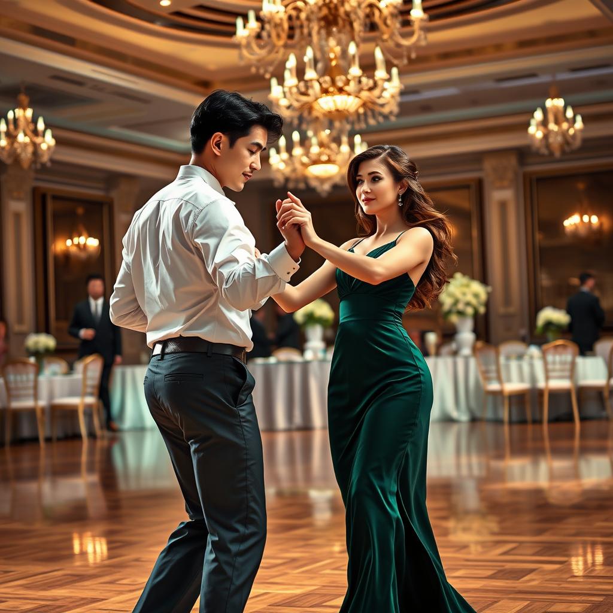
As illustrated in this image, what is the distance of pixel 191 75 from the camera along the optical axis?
10.9 meters

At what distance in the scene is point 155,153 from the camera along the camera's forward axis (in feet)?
45.5

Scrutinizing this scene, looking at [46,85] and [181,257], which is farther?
[46,85]

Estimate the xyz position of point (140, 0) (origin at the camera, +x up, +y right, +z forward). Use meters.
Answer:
(2.82, -1.53, 8.59)

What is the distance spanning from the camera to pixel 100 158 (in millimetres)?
13188

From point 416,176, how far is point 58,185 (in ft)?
37.0

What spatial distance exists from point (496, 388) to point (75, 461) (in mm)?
4557

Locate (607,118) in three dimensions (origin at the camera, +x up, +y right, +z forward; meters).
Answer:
(2.50, 4.01, 12.38)

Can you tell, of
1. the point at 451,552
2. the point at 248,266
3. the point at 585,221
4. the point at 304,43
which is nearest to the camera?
the point at 248,266

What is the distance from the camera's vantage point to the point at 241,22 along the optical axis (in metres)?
7.87

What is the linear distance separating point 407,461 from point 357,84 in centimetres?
594

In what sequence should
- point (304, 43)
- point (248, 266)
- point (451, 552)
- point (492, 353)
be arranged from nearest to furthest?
point (248, 266)
point (451, 552)
point (304, 43)
point (492, 353)

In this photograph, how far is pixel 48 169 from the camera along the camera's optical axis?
13.0 meters

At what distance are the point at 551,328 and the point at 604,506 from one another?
587 centimetres

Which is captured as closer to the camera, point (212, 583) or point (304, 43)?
point (212, 583)

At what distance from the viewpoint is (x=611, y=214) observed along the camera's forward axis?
42.5 ft

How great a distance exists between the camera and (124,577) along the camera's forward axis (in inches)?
142

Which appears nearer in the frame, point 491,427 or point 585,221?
point 491,427

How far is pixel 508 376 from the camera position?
10352 millimetres

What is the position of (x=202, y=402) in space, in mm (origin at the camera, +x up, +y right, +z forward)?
(-218, -235, 2107)

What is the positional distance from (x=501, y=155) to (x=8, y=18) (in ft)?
23.8

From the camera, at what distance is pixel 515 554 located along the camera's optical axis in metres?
3.75

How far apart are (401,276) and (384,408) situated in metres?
0.39
